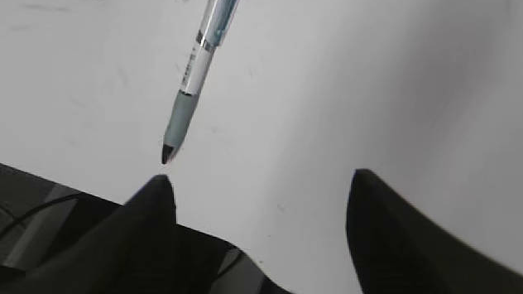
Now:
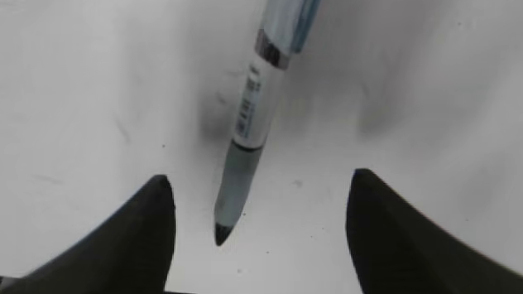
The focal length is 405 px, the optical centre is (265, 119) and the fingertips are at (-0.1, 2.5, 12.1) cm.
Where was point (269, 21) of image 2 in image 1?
[203, 27]
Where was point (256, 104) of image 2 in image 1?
[193, 66]
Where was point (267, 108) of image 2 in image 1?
[199, 71]
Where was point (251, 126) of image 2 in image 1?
[189, 79]
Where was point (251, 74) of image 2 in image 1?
[192, 51]
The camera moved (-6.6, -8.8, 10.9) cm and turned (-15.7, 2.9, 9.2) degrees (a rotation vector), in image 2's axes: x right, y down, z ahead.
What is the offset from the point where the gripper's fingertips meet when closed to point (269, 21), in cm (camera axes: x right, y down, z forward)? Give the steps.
In image 1: (203, 27)
Lens distortion: small
With the camera's turn undone = (203, 27) rotated by (15.7, -2.9, -9.2) degrees = (149, -87)
Parallax in x = 149 - 269 = -120 px
Pixels from centre = 149 - 265 = -116 px
Depth = (focal length * move right - pixels from centre * move ahead) / parallax = (405 * (-6.6) - (-116) * 10.9) / (-120) = (-2673 - (-1264.4)) / (-120) = -1408.6 / (-120) = 11.7 cm
Right of the camera = (x - centre x) * depth / focal length = (269 - 265) * 11.7 / 405 = 0.1 cm
Down from the camera = (y - centre y) * depth / focal length = (21 - 119) * 11.7 / 405 = -2.8 cm
Offset = (right, down, depth) - fingertips = (0.1, -2.8, 11.7) - (-0.1, 2.5, 12.1) = (0.2, -5.3, -0.4) cm
Between the fingers? no
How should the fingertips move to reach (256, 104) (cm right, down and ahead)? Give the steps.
In image 1: (193, 66)
Lens distortion: small
With the camera's turn undone = (193, 66) rotated by (15.7, -2.9, -9.2) degrees = (148, -39)
Parallax in y = -39 - 104 = -143 px
Pixels from centre = -39 - 119 = -158 px
Depth = (focal length * move down - pixels from centre * move ahead) / parallax = (405 * (-8.8) - (-158) * 10.9) / (-143) = (-3564 - (-1722.2)) / (-143) = -1841.8 / (-143) = 12.9 cm
Right of the camera = (x - centre x) * depth / focal length = (256 - 265) * 12.9 / 405 = -0.3 cm
Down from the camera = (y - centre y) * depth / focal length = (104 - 119) * 12.9 / 405 = -0.5 cm
Offset = (right, down, depth) - fingertips = (-0.3, -0.5, 12.9) - (-0.1, 2.5, 12.1) = (-0.2, -3.0, 0.8) cm
Between the fingers? no
